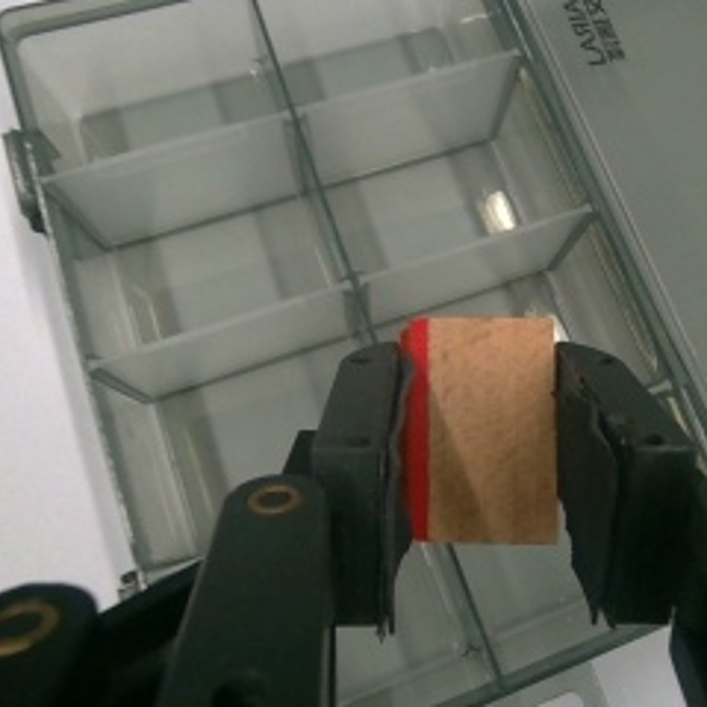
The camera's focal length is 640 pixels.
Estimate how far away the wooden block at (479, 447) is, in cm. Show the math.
Physical size ≈ 2.9 cm
Edge pixels: (477, 318), (482, 539)
Size in the image = √((482 − 477)² + (539 − 318)²) = 221 px
Depth = focal length × physical size ÷ size in the image = 640 × 2.9 ÷ 221 = 8.4 cm
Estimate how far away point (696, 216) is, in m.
0.21
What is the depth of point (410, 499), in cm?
8.5
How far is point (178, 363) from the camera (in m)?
0.16
